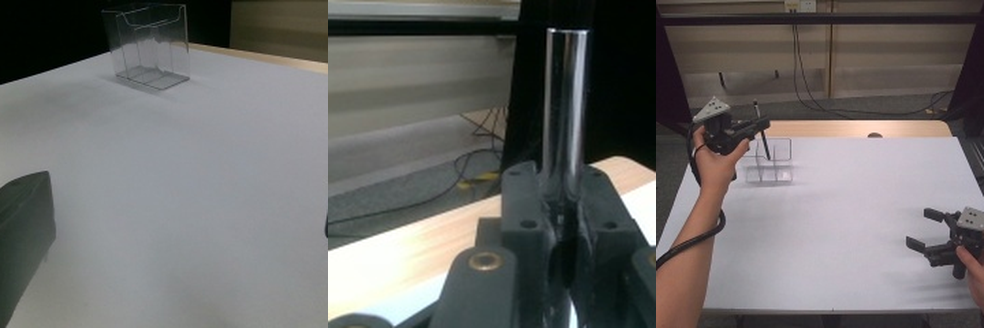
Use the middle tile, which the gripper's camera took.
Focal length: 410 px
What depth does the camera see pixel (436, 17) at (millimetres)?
approximately 1138 mm
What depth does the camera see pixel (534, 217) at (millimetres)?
approximately 84 mm
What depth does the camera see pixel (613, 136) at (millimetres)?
approximately 1495 mm
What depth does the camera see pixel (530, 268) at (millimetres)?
approximately 79 mm
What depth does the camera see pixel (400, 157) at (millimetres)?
approximately 1995 mm
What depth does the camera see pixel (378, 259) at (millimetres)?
approximately 413 mm
